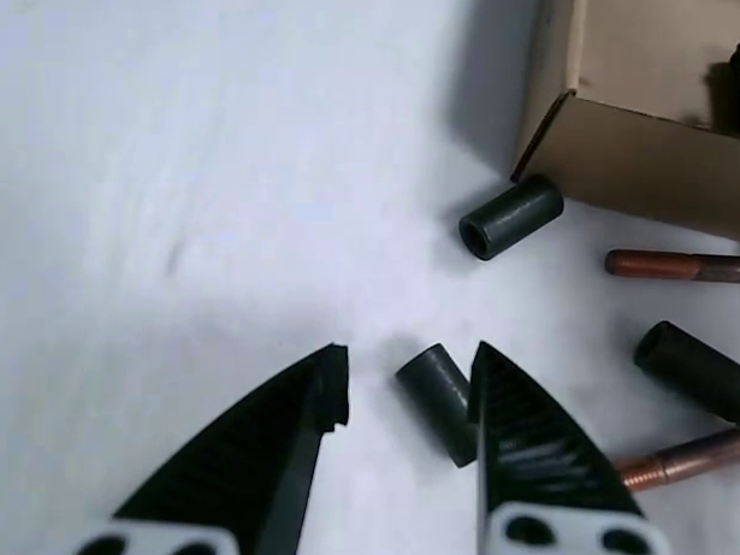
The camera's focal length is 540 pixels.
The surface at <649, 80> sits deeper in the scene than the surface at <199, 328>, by 50 mm.
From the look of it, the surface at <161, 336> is 177 mm from the camera.
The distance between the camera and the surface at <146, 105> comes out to 213 mm.
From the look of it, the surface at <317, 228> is 197 mm from the camera.
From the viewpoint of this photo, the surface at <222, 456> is 94 mm away.
